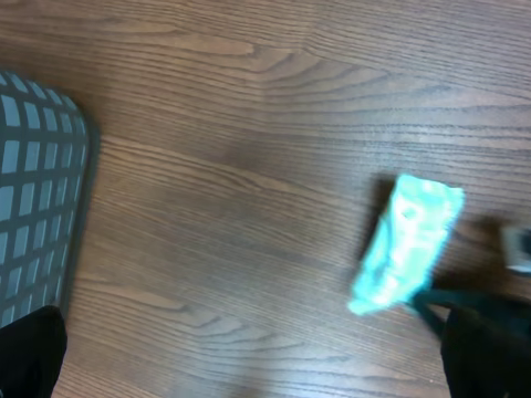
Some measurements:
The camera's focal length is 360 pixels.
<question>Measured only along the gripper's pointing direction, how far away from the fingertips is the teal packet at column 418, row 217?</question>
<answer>About 21 cm along the axis.</answer>
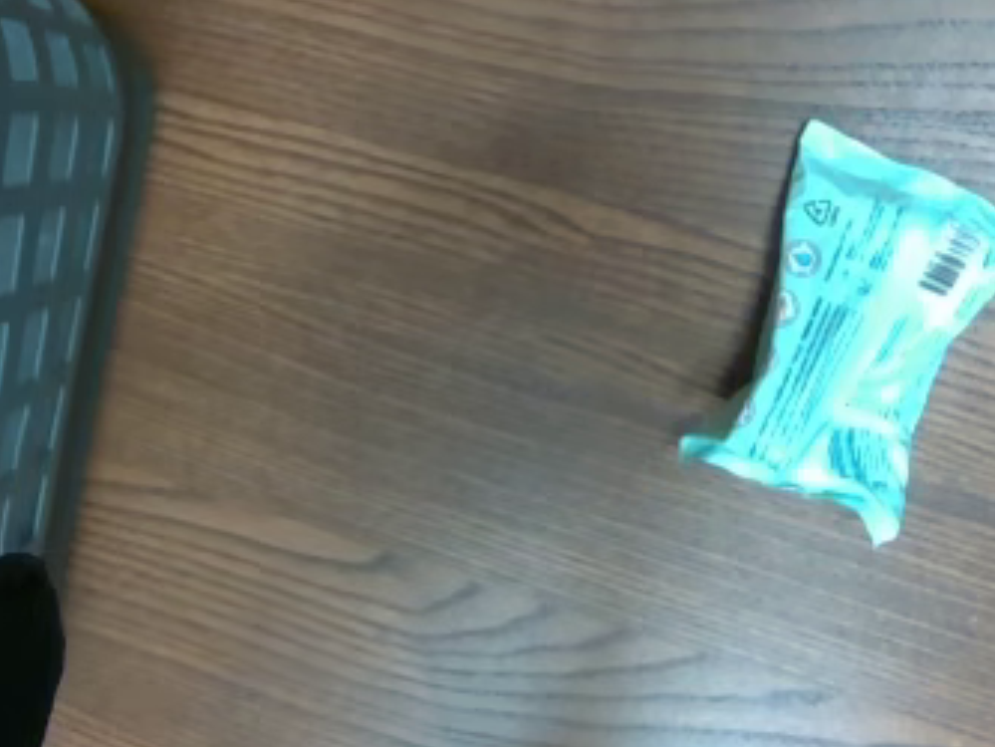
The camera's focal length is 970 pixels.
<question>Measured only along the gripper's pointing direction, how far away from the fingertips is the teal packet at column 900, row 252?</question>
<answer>About 23 cm along the axis.</answer>
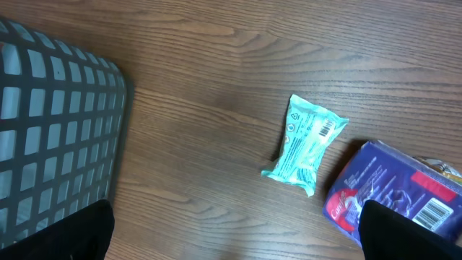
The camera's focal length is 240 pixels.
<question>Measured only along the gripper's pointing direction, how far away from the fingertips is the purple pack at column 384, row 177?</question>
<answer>About 14 cm along the axis.</answer>
